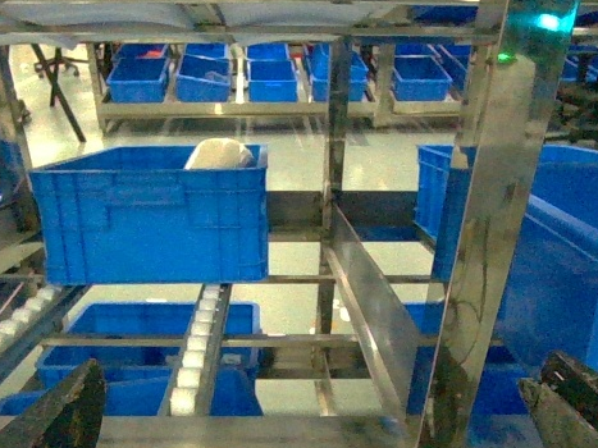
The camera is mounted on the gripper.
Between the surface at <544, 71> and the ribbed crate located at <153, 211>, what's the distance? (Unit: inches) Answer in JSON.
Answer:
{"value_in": 20.4}
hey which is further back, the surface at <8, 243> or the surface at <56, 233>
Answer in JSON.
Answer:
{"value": "surface at <8, 243>"}
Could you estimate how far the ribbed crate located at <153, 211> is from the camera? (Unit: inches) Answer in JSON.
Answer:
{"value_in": 27.0}
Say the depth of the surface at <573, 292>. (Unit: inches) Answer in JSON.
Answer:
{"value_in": 16.5}
